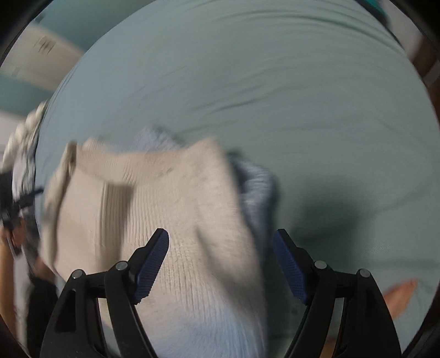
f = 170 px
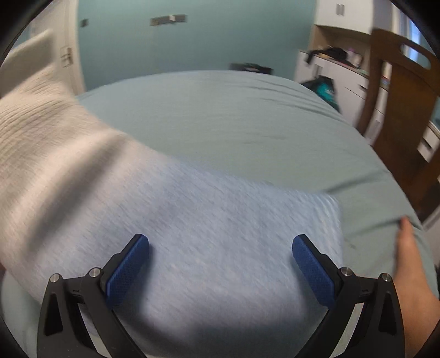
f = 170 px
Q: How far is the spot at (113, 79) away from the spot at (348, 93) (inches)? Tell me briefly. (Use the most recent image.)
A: ~87.0 inches
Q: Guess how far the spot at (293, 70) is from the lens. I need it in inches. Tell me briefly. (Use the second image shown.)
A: Close to 54.9 inches.
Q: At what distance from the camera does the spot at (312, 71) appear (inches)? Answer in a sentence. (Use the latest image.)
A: The depth is 48.1 inches.
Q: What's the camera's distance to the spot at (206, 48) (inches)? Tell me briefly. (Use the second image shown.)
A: Close to 47.4 inches.
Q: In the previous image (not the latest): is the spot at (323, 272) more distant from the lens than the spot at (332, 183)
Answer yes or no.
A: no
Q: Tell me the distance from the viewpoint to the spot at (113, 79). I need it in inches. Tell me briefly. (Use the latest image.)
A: 49.7 inches.
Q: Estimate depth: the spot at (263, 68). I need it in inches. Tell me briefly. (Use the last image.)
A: Roughly 52.7 inches.
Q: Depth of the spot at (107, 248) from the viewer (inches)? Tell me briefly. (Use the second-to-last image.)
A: Somewhere near 10.3 inches.
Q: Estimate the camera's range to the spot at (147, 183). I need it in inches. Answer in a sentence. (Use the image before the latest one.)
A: The spot at (147, 183) sits about 9.4 inches away.
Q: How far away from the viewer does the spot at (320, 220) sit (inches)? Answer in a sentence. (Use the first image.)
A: Its depth is about 6.4 inches.
